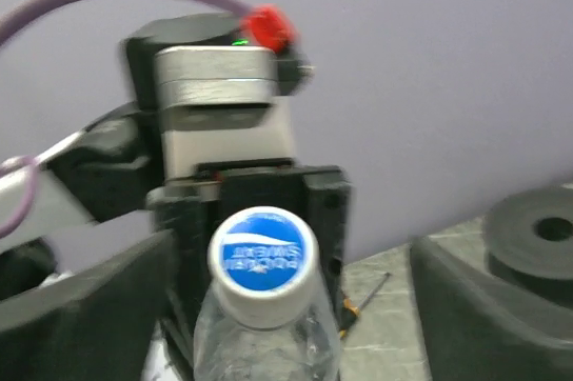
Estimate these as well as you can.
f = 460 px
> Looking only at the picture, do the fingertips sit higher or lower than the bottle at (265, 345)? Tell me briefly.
In the picture, the fingertips appear higher than the bottle at (265, 345).
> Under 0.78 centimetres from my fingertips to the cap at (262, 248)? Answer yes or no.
no
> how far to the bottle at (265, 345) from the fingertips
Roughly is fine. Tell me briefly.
The bottle at (265, 345) lies roughly 0.03 metres from the fingertips.
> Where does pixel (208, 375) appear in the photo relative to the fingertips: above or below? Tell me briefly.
In the photo, pixel (208, 375) is below the fingertips.
